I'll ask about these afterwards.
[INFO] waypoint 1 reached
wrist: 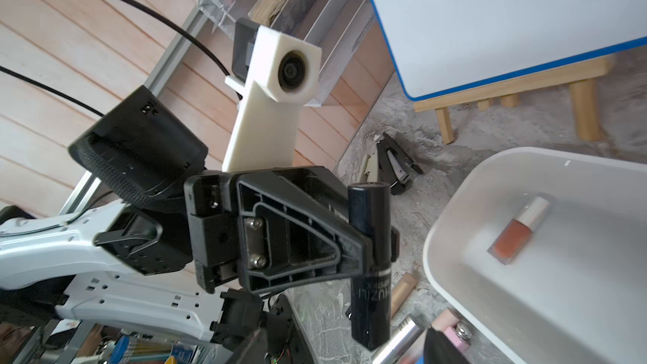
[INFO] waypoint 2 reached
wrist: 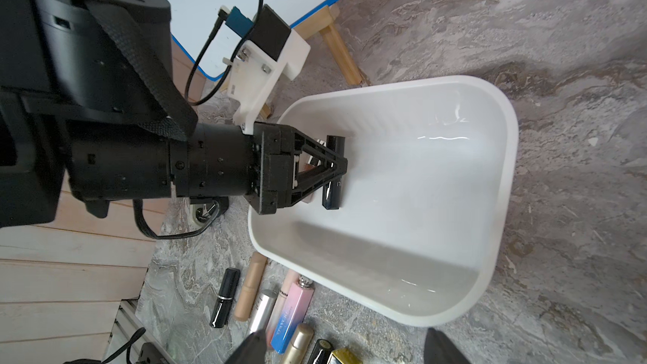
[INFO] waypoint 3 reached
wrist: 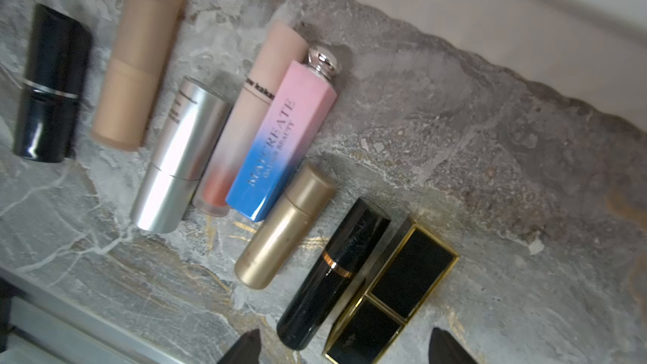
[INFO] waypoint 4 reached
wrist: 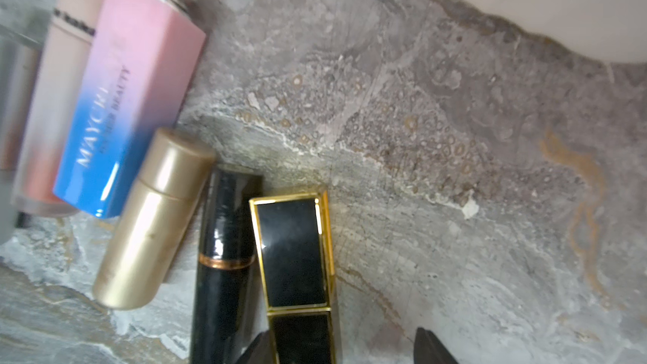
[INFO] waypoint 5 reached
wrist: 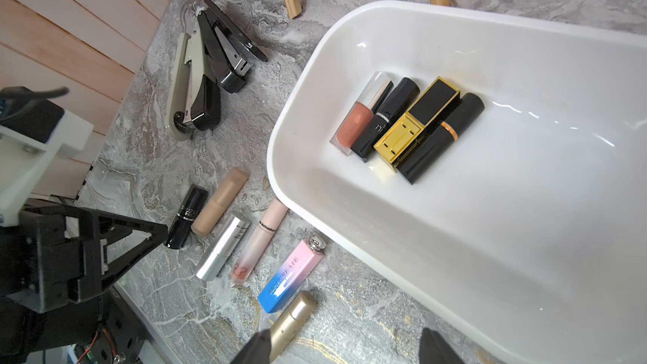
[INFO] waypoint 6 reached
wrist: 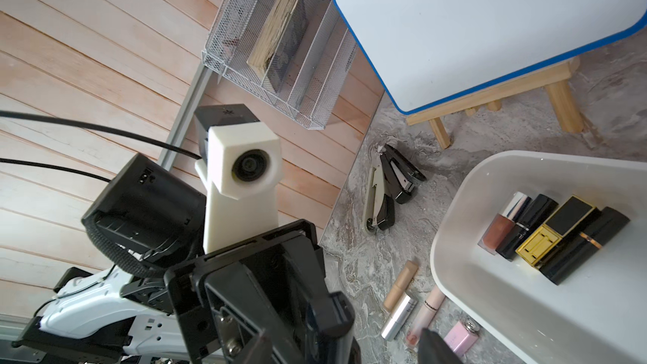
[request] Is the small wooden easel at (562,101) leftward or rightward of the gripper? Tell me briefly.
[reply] That's right.
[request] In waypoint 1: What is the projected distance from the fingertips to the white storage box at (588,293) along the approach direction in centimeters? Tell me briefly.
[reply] Roughly 10.0 centimeters ahead of the tips.
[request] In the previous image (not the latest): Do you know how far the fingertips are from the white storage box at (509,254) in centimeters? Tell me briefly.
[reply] roughly 14.4 centimeters
